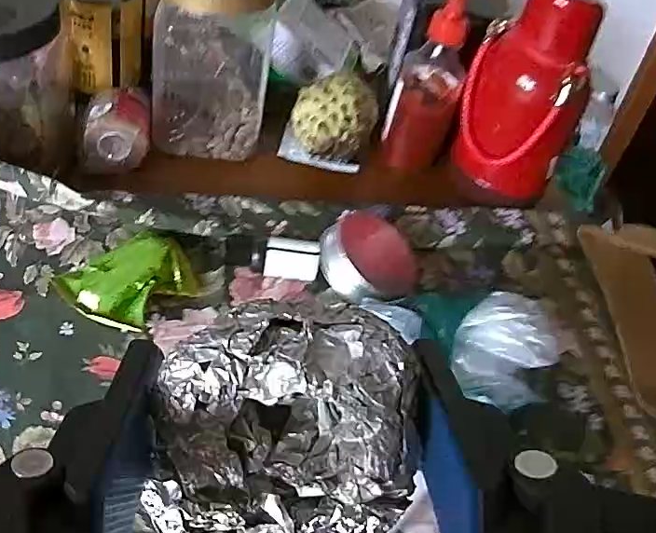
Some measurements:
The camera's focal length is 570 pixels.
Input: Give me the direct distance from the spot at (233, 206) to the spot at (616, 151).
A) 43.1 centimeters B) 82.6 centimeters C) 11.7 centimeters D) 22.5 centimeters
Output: B) 82.6 centimeters
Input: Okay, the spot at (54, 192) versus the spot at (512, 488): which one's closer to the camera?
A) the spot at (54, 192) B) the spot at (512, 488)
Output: B) the spot at (512, 488)
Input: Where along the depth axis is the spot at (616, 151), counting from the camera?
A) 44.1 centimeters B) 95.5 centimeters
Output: B) 95.5 centimeters
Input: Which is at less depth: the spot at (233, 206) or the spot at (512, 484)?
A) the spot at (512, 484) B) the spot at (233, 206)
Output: A) the spot at (512, 484)
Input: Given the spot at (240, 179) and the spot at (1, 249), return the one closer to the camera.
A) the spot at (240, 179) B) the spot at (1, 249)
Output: B) the spot at (1, 249)
